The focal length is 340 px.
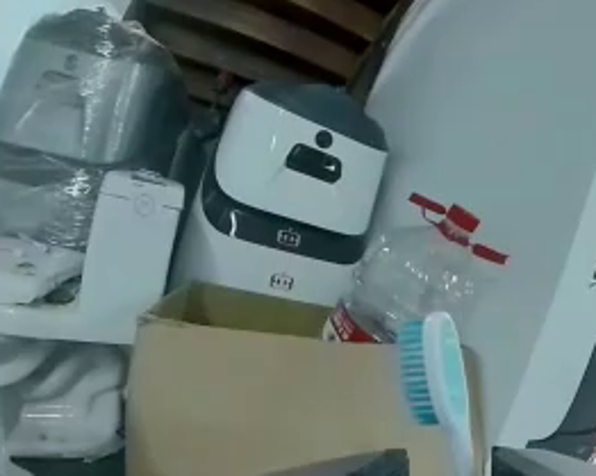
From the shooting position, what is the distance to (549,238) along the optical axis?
48.3 cm

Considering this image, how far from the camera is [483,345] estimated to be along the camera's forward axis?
57.4cm

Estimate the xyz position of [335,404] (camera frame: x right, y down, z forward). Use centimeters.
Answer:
(4.1, 23.5, 46.4)

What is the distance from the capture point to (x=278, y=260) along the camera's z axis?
3.395 ft

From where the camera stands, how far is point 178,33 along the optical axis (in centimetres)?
196.4

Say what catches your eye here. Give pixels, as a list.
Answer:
- toothbrush (449, 379)

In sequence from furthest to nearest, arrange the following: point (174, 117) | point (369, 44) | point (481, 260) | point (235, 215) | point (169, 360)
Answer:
point (369, 44) > point (174, 117) > point (235, 215) > point (481, 260) > point (169, 360)

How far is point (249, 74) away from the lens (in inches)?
80.22

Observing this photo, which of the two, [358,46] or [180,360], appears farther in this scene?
[358,46]

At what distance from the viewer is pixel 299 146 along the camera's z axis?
1.020 m

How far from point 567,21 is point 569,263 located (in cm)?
60.7

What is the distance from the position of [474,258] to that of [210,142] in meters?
1.628

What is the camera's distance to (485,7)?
38.98 inches

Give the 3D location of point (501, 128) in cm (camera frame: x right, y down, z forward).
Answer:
(46.6, -28.3, 71.3)

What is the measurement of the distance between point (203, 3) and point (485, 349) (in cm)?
206.4

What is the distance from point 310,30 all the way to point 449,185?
1413mm

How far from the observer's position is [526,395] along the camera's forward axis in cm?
46.5

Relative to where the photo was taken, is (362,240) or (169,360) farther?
(362,240)
